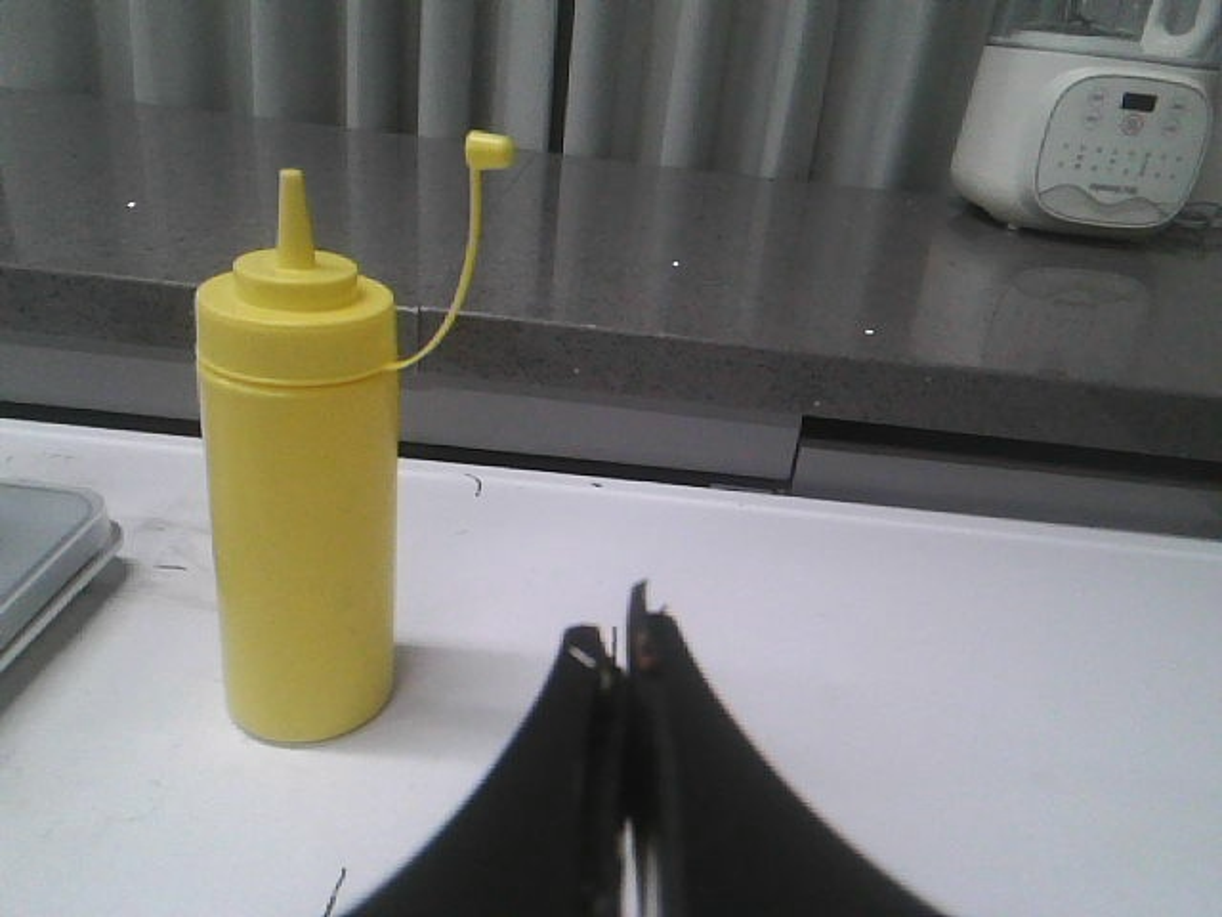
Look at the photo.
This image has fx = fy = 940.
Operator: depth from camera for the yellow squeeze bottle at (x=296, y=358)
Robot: 28.1 cm
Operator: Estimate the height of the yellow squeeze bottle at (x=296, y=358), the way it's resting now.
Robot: 18.2 cm
